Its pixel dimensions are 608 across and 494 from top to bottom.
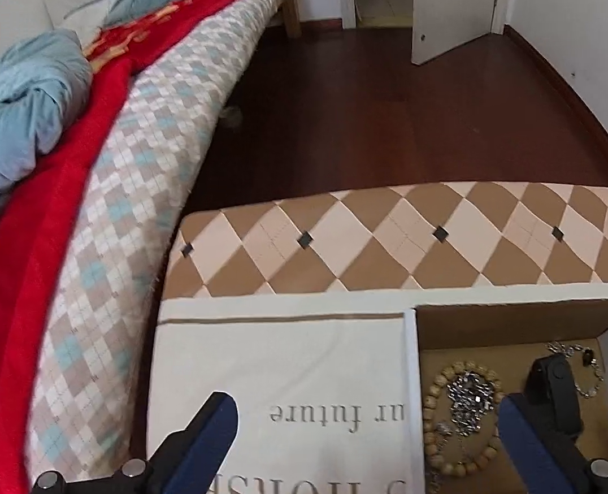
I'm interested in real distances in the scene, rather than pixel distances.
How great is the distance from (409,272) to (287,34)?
191.0cm

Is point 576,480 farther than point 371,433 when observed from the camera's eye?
No

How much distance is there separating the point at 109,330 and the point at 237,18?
32.79 inches

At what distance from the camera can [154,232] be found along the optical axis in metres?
0.397

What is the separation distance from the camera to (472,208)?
29.8cm

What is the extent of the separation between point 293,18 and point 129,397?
1944mm

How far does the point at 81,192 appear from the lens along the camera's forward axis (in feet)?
1.286

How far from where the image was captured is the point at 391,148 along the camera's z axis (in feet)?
3.376

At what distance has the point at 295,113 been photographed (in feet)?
4.035

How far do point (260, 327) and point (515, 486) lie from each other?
0.753 ft

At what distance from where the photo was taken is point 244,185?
1.047m

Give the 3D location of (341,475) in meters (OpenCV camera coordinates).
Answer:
(0.020, 0.153, 0.197)

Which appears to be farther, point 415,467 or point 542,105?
point 542,105

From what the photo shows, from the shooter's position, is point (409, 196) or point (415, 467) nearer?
point (415, 467)

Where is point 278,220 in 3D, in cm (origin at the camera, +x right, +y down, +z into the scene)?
(-2.5, -2.6, 33.0)

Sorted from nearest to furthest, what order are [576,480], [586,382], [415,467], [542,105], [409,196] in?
[576,480] → [415,467] → [586,382] → [409,196] → [542,105]

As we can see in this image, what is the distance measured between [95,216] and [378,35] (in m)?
1.774

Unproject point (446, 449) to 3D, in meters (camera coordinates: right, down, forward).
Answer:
(0.093, 0.135, 0.189)

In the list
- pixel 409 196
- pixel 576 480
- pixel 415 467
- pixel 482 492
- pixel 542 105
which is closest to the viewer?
pixel 576 480

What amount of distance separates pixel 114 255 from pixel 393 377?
0.320 metres

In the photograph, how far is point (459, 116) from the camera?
1.090 meters

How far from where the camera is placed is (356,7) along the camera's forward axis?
1.639 metres

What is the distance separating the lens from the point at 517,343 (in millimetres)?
217
